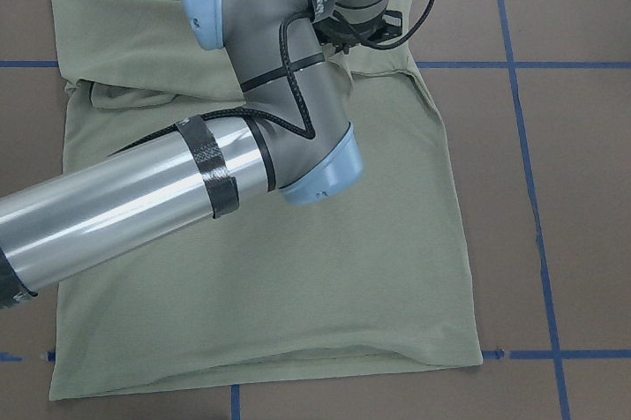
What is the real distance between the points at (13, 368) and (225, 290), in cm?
27.2
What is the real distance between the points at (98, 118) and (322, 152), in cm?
46.4
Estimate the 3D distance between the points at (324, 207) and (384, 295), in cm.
13.4
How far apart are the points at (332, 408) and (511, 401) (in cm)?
21.5
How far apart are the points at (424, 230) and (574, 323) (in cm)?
21.3
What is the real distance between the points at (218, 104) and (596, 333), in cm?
56.5
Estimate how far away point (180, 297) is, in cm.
78.0
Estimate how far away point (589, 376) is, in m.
0.76
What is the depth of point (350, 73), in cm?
88.7
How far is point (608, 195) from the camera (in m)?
0.83
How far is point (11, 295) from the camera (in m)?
0.44
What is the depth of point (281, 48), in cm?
48.6
